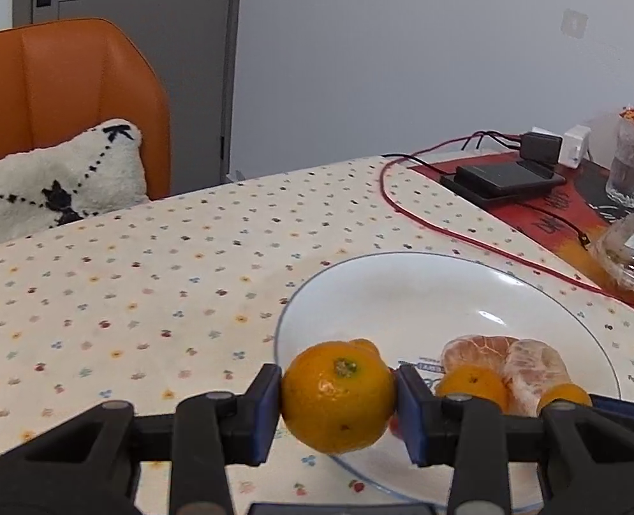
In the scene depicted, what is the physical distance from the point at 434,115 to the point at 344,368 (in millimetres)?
1126

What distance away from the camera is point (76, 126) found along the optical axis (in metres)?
0.736

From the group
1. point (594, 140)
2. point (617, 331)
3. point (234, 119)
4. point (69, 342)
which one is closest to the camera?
point (69, 342)

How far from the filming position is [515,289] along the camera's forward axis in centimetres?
32.5

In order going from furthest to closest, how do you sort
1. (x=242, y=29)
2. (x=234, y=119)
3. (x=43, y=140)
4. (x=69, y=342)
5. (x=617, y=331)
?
1. (x=234, y=119)
2. (x=242, y=29)
3. (x=43, y=140)
4. (x=617, y=331)
5. (x=69, y=342)

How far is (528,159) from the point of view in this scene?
681 millimetres

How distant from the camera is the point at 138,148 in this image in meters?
0.755

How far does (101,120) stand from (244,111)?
118.5cm

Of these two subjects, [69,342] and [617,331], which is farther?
[617,331]

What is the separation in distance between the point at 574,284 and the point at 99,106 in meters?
0.773

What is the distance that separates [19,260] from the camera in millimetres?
351

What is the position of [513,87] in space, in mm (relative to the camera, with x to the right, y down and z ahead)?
(433, -380, 944)

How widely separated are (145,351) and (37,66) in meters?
0.672

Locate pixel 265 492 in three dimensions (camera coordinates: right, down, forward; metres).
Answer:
(-0.027, 0.115, 0.212)

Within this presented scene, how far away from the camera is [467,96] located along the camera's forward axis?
104.9 cm

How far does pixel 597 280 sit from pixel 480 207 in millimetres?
163

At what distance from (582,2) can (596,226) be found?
21.48 inches

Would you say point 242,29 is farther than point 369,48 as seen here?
Yes

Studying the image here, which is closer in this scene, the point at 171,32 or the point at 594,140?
the point at 594,140

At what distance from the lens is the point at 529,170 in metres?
0.618

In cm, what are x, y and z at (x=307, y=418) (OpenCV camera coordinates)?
(-0.3, 4.5, 12.9)

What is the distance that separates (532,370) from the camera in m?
0.243

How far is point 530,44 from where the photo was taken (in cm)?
87.7
